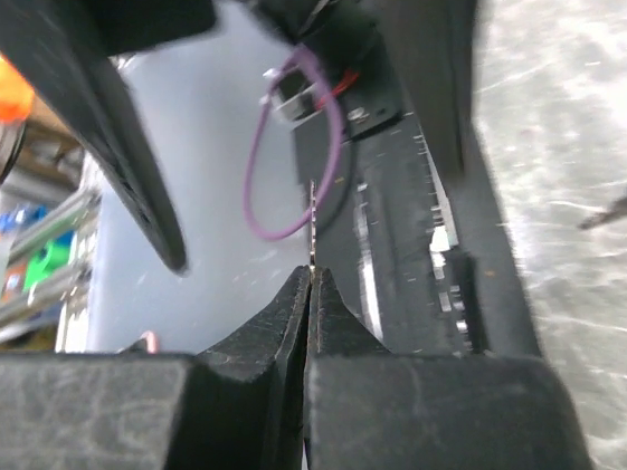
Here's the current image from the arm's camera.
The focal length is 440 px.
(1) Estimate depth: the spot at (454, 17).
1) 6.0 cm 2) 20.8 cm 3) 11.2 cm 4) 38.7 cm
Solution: 3)
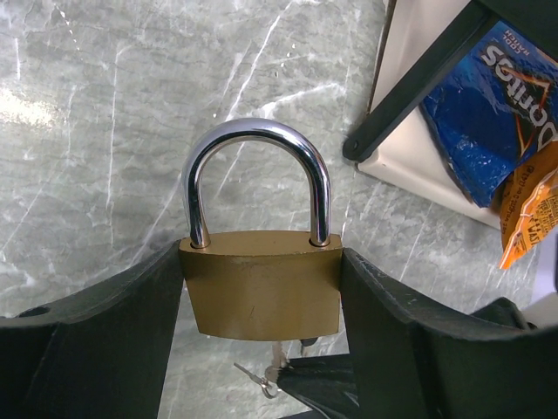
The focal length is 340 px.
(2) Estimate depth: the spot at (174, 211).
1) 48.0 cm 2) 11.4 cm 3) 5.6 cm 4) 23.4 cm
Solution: 4)
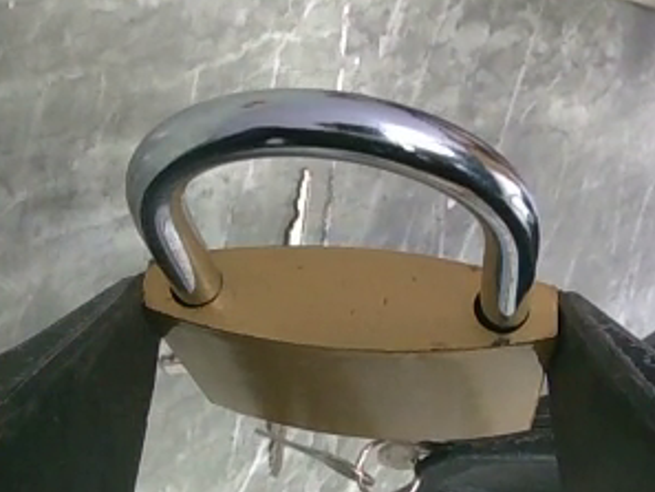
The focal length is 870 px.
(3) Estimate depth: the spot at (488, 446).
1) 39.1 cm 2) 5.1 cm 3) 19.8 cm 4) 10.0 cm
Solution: 3)
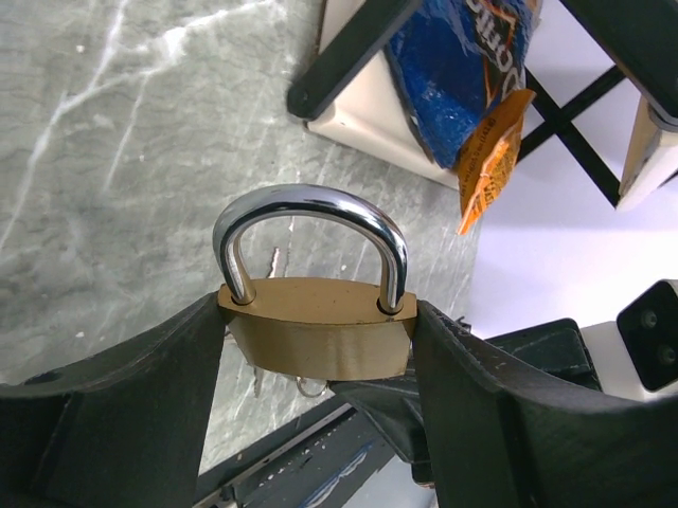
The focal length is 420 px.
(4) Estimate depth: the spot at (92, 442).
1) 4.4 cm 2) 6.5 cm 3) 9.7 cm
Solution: 2)
